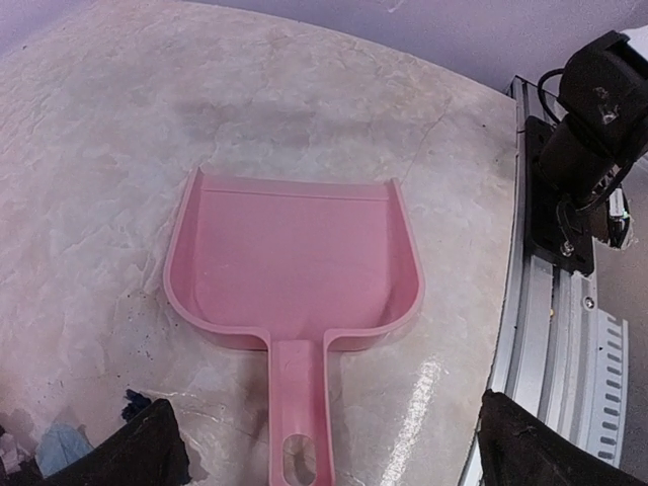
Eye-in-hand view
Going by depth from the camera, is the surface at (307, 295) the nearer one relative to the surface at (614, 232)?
Yes
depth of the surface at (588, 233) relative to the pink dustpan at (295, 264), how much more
Roughly 3.9 cm
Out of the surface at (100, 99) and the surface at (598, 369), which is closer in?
The surface at (598, 369)
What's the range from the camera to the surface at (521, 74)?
Roughly 41.5 cm
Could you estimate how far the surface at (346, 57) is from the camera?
Roughly 36.6 cm
